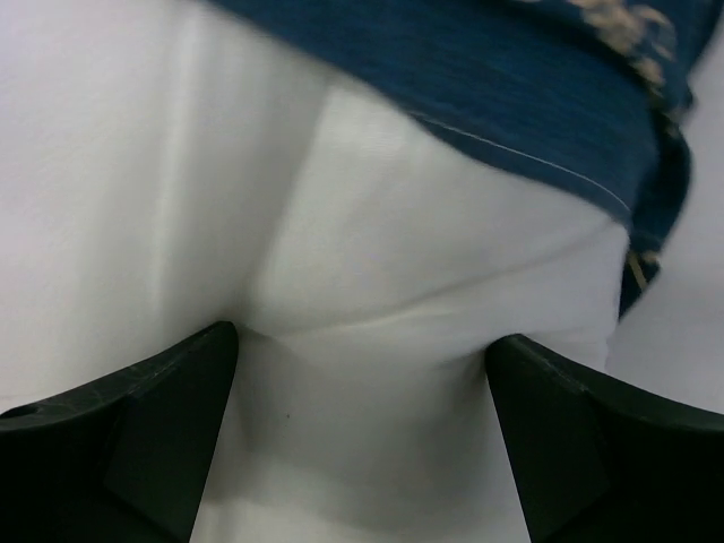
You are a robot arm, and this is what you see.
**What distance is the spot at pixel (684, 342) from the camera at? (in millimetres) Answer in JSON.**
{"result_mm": 250}

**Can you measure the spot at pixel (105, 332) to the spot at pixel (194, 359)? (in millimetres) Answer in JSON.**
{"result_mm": 49}

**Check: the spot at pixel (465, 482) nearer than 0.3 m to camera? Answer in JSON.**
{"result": true}

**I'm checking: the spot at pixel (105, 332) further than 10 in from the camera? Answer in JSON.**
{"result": false}

